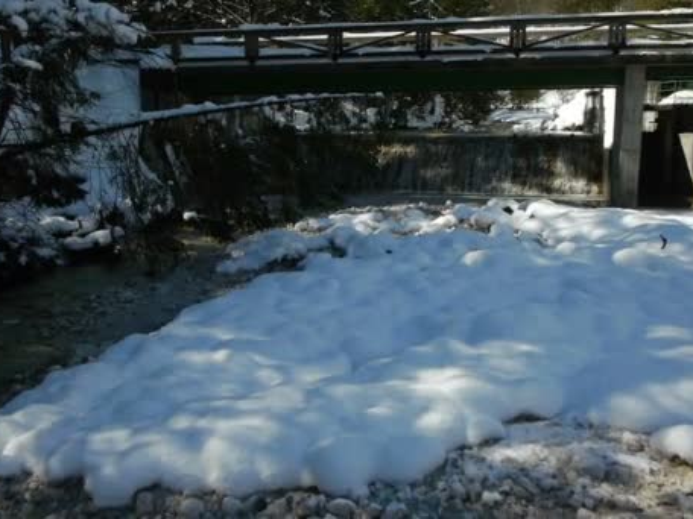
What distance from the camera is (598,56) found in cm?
1373

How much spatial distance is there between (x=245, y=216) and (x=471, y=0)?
2104cm

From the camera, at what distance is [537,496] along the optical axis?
10.5 ft

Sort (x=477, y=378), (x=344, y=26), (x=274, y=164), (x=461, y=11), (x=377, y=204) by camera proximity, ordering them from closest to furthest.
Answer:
(x=477, y=378), (x=274, y=164), (x=344, y=26), (x=377, y=204), (x=461, y=11)

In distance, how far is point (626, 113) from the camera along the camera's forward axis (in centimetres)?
1436

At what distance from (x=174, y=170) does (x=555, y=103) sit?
88.6 feet

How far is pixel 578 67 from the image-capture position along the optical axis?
14.0 meters

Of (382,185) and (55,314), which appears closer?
(55,314)

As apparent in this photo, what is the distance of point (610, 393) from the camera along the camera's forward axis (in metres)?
3.94

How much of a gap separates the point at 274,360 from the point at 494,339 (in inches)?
59.6

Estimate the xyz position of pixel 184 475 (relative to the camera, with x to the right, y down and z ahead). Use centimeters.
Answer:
(-78, 105, 347)

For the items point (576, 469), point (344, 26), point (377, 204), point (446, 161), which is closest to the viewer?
point (576, 469)

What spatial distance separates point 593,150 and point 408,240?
11.2 metres

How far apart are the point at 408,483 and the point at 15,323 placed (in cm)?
486

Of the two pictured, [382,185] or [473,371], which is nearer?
[473,371]

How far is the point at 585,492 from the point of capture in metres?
3.19

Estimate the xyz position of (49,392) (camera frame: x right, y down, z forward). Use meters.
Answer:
(-1.98, 0.88, 4.77)

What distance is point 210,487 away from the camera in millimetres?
3411

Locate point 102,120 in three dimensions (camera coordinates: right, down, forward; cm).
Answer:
(-228, -130, 671)

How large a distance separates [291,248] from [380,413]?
551 cm

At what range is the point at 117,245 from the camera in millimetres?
8590

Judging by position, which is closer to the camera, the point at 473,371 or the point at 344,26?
the point at 473,371

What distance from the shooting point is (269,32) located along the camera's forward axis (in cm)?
1412
